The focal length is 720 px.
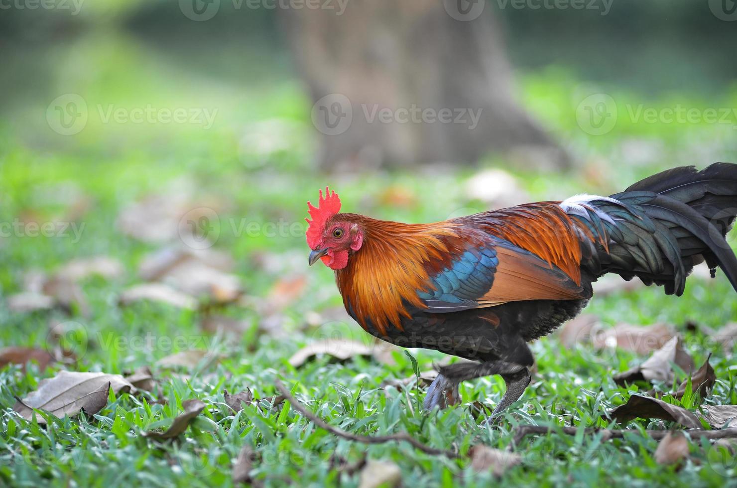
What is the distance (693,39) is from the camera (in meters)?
17.9

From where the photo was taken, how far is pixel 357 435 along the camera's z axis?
8.88 feet

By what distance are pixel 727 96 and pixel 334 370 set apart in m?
9.60

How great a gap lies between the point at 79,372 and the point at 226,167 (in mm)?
5727

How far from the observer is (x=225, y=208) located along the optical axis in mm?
7242

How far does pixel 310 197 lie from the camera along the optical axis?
718 cm

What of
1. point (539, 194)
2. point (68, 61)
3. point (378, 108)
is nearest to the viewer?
point (539, 194)

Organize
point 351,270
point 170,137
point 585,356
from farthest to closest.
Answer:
point 170,137
point 585,356
point 351,270

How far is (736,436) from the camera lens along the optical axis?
2.68 m

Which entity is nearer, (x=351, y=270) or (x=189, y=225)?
(x=351, y=270)

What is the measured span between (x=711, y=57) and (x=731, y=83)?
10.6 feet

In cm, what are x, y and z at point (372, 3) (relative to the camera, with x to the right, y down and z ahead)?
(5, -264, 793)

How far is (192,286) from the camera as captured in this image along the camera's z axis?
5.49 metres

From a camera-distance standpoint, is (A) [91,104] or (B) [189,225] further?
(A) [91,104]

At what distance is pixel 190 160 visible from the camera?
975cm

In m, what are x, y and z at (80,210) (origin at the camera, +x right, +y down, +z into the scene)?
(-2.90, -0.34, 7.27)

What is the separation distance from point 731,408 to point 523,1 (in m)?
15.5

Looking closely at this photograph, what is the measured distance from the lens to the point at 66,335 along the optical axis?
469cm

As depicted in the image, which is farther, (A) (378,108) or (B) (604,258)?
(A) (378,108)

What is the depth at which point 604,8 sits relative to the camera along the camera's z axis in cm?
1438

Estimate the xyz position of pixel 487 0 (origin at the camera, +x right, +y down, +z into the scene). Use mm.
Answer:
(1416, -2888, 8562)

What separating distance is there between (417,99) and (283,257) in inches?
116

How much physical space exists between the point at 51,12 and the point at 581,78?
18.7 metres
